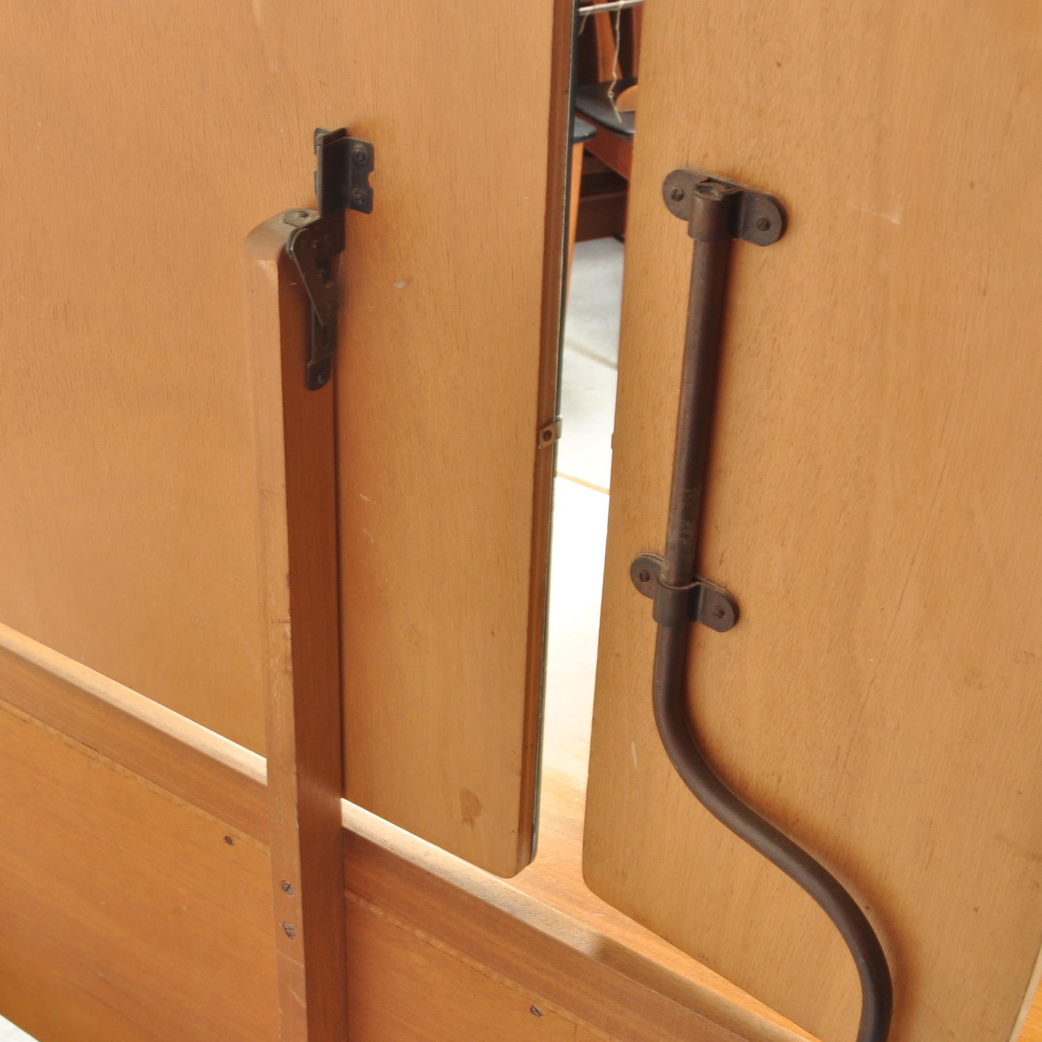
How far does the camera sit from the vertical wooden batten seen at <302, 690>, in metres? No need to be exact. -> Maybe 1.21 metres.
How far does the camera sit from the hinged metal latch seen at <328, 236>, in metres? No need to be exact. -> Maybe 1.10 metres.
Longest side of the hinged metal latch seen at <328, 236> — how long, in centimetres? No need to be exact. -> It comes to about 13 centimetres.
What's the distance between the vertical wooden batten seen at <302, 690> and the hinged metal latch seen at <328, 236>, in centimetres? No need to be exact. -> Estimated: 27 centimetres.
